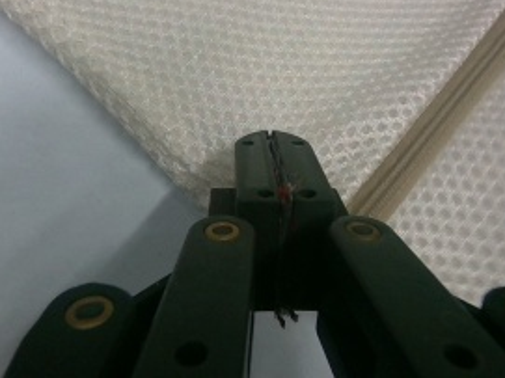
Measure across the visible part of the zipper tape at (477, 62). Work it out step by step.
True size ≈ 1.1 cm
Opposite edges: (464, 61), (492, 82)
Size in pixels = √((492 − 464)² + (82 − 61)²) = 35 px
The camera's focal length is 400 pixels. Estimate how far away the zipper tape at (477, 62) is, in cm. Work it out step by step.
Depth = focal length × true size / size in pixels = 400 × 1.1 / 35 = 12.6 cm
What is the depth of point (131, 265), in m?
0.097
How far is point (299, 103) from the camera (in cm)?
11.6
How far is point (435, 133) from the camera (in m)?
0.118
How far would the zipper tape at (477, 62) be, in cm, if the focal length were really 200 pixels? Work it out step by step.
Depth = focal length × true size / size in pixels = 200 × 1.1 / 35 = 6.3 cm
